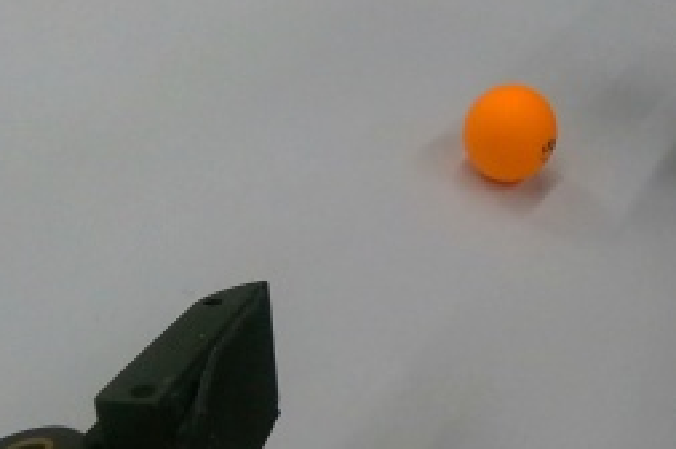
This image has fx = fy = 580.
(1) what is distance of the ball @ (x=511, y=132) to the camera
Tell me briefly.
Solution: The ball @ (x=511, y=132) lies at roughly 234 millimeters from the camera.
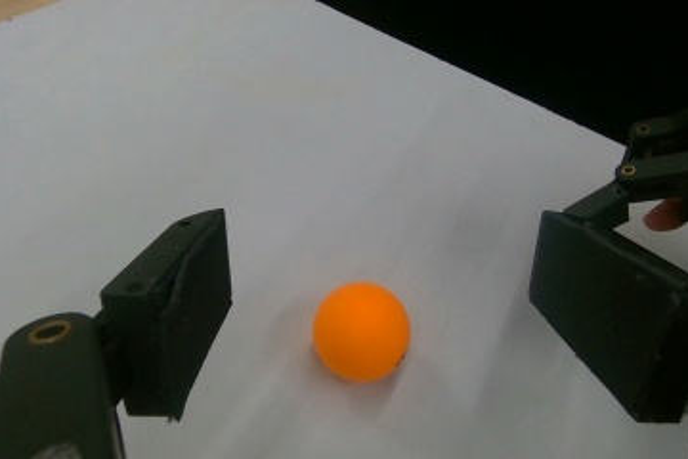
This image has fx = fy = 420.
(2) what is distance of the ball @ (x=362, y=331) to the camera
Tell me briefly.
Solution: The ball @ (x=362, y=331) lies at roughly 156 millimeters from the camera.
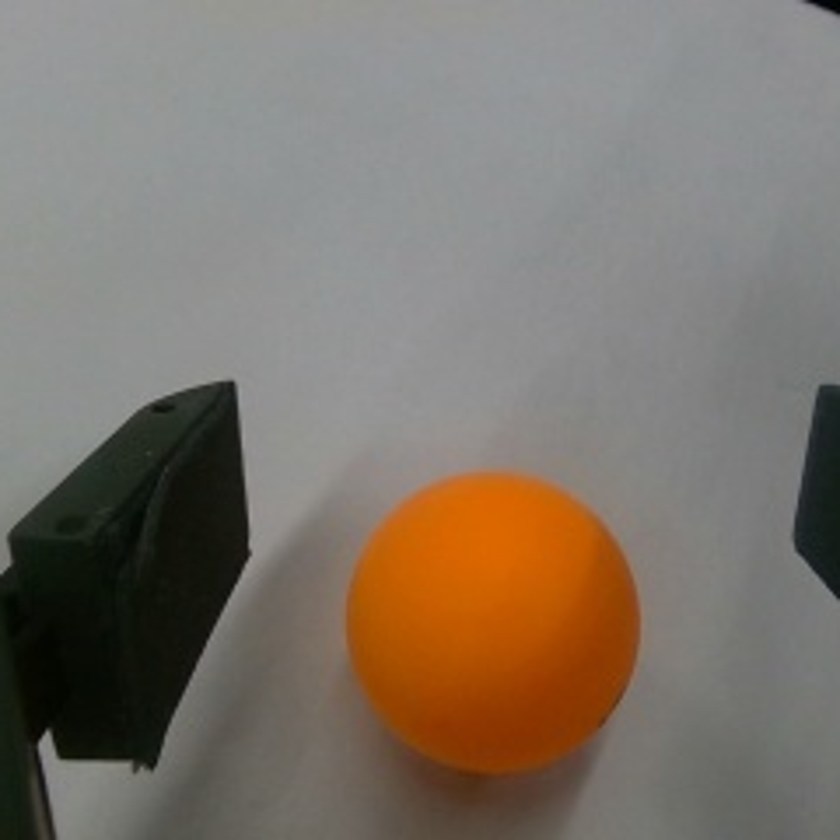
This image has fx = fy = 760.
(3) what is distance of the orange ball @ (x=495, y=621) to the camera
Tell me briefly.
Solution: The orange ball @ (x=495, y=621) lies at roughly 91 millimeters from the camera.
